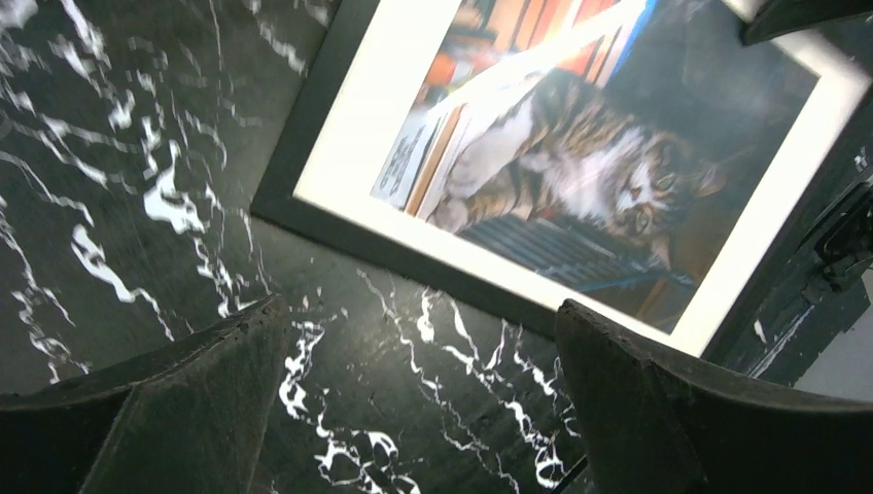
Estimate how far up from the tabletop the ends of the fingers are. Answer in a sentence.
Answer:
I'd estimate 18.0 cm.
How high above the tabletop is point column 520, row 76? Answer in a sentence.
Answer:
It's 4.6 cm up.
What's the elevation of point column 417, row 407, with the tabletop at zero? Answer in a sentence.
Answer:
It's 0.0 cm up.
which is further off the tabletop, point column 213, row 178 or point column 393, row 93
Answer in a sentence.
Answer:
Point column 393, row 93 is higher.
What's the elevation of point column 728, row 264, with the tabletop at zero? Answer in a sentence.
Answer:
Its height is 4.0 cm.
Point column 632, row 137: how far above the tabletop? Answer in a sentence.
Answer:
Its height is 4.9 cm.
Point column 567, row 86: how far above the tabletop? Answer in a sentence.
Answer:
Its height is 5.0 cm.
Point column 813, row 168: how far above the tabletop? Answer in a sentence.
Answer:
Its height is 7.4 cm.
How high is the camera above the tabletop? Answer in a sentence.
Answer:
The camera is at 32.1 cm.
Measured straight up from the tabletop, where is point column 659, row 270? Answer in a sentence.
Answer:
Its height is 2.8 cm.
